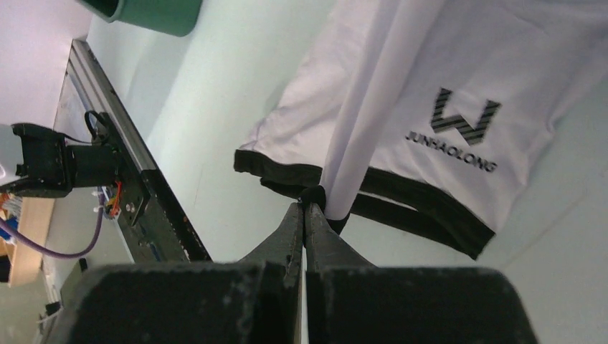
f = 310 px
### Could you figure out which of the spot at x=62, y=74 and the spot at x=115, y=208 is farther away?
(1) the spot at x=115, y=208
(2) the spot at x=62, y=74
2

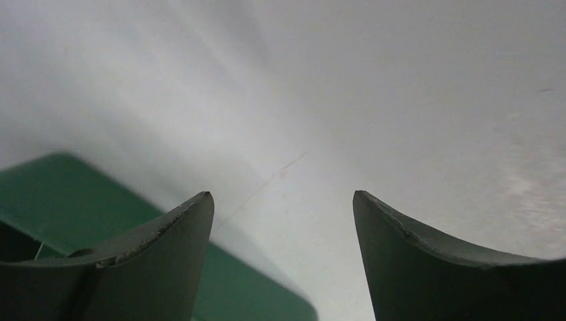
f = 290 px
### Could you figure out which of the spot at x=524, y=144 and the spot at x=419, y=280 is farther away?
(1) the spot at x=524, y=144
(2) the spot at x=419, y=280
1

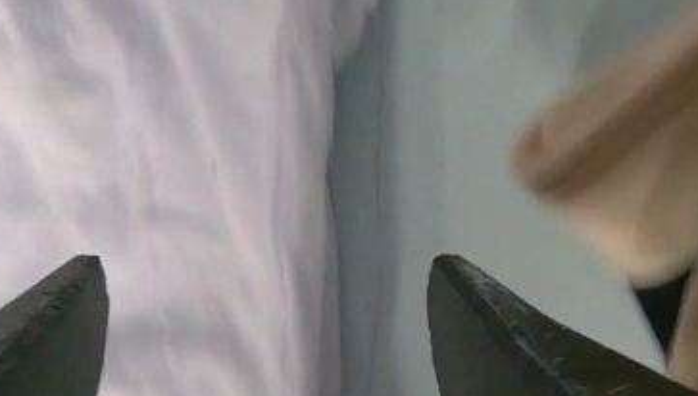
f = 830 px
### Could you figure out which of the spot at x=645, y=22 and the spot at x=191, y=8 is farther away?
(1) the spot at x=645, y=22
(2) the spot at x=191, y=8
2

